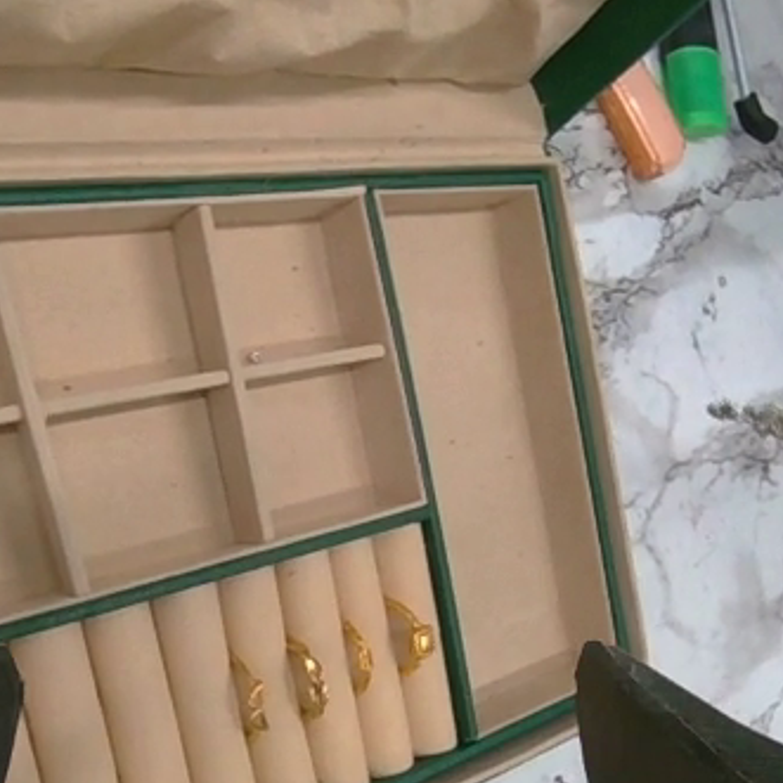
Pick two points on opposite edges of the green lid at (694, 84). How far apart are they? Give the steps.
Physical size: about 3.6 cm
Edges: (688, 48), (703, 137)
Apparent size = sqrt((703 - 688)^2 + (137 - 48)^2) = 90 px
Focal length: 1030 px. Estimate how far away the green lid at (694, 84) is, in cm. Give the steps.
Depth = focal length * physical size / apparent size = 1030 * 3.6 / 90 = 41.2 cm
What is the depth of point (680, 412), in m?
0.428
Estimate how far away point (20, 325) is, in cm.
22.3
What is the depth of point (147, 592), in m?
0.225
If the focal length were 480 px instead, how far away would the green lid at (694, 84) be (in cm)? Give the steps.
Depth = focal length * physical size / apparent size = 480 * 3.6 / 90 = 19.2 cm
